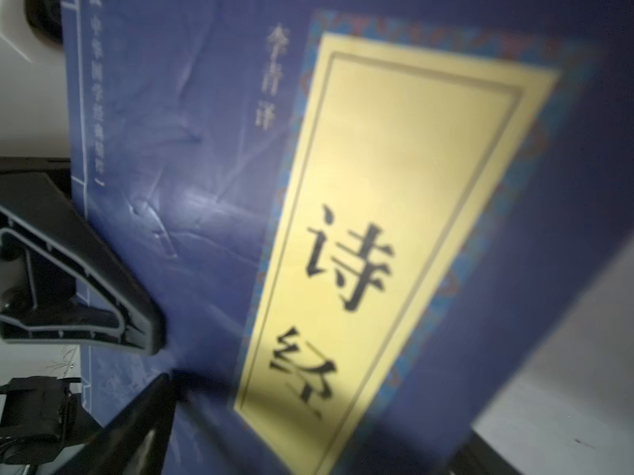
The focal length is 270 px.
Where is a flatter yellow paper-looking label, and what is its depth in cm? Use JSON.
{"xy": [417, 122], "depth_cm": 4.4}
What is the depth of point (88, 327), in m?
0.104
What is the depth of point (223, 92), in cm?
5.8
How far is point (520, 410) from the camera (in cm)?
14.5
